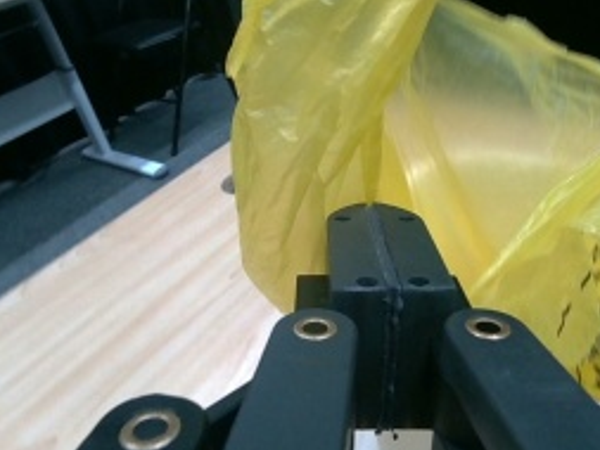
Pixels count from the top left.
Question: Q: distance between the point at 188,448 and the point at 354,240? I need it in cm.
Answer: 5.6 centimeters

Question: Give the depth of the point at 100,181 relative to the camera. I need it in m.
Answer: 2.102 meters

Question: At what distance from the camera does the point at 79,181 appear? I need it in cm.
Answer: 213.1 centimeters

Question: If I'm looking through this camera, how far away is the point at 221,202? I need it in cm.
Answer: 54.0 centimeters

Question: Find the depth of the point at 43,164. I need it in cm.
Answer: 228.1 centimeters

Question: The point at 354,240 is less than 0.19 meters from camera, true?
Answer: Yes

